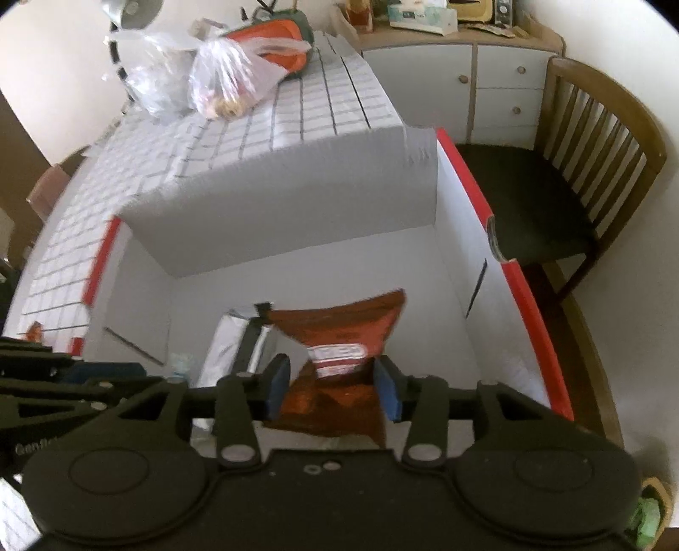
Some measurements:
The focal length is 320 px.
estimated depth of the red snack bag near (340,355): 5.3 inches
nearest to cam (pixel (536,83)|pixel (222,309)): pixel (222,309)
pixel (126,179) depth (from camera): 18.1 inches
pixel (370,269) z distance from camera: 10.4 inches
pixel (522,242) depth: 23.5 inches
